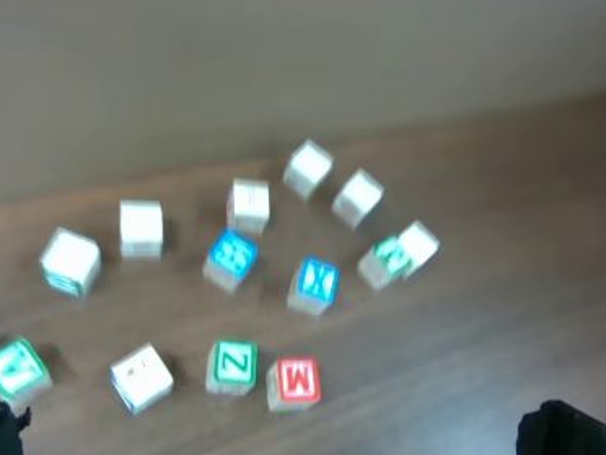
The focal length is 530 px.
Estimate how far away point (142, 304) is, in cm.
40.5
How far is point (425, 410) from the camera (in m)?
0.425
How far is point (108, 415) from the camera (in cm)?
36.0
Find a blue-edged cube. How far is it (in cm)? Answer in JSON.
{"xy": [235, 251], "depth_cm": 41.2}
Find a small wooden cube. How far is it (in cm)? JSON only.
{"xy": [72, 258], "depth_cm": 37.5}
